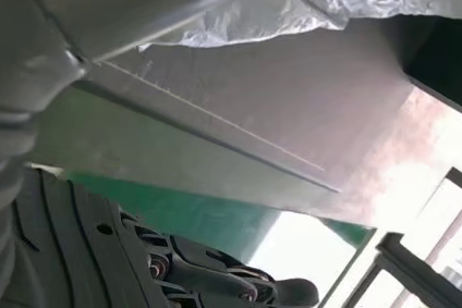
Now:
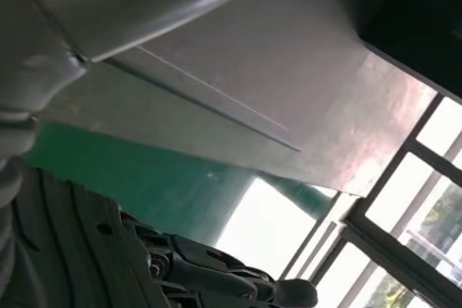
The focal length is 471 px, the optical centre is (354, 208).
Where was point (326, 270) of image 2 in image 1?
[359, 297]
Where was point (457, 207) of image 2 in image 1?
out of view
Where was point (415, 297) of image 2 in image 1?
out of view
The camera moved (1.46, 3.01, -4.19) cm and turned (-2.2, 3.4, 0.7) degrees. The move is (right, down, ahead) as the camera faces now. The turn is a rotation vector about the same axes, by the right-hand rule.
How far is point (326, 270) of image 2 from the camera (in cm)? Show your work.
Match in image 1: (359, 297)
Lens distortion: small
Without the rotation = (359, 297) rotated by (2.2, -3.4, -0.7) degrees = (332, 279)
Disparity in y = 279 - 270 = 9 px, too small to triangulate
Estimated depth ≈ 260.5 cm
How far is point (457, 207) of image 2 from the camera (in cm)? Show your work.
Match in image 1: out of view, so can't triangulate
Estimated depth ≈ 245.6 cm
